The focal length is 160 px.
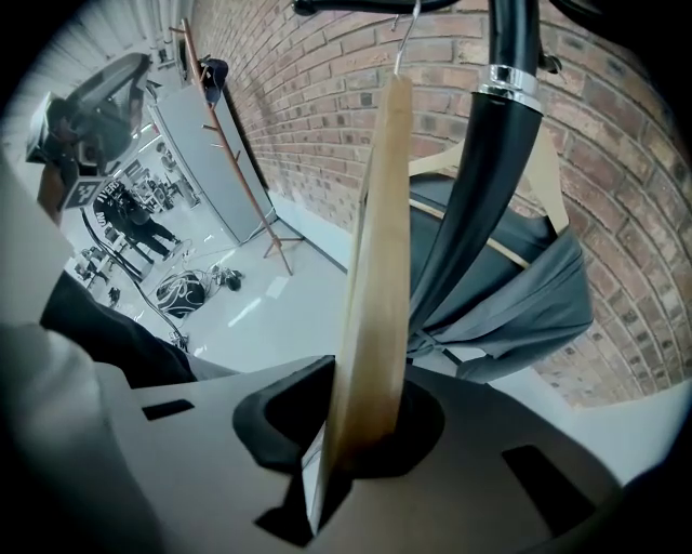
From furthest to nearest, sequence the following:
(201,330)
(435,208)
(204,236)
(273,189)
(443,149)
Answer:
(204,236), (273,189), (201,330), (443,149), (435,208)

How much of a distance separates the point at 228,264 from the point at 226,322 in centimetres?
63.5

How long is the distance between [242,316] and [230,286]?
28.9cm

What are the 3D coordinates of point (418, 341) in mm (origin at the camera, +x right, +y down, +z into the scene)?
(219, 200, 437)

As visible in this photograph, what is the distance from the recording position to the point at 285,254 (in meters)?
1.405

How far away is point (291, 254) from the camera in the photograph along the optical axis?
4.581ft

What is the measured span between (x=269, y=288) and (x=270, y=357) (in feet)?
1.722

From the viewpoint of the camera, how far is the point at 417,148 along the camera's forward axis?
0.352 m

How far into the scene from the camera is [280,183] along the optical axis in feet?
3.909

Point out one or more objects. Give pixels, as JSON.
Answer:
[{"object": "light wooden clothes hanger", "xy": [373, 271]}, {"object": "grey garment", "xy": [509, 291]}, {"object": "coat rack", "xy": [493, 185]}]

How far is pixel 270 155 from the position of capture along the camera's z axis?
0.981 meters

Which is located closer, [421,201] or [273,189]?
[421,201]

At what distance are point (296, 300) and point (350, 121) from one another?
1060 mm

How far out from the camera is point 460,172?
4.28 inches

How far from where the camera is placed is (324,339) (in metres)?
0.972

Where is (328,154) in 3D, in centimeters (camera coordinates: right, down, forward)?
(-7.1, -51.2, 61.0)

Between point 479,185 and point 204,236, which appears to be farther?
point 204,236

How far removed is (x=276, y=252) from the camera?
1.433m
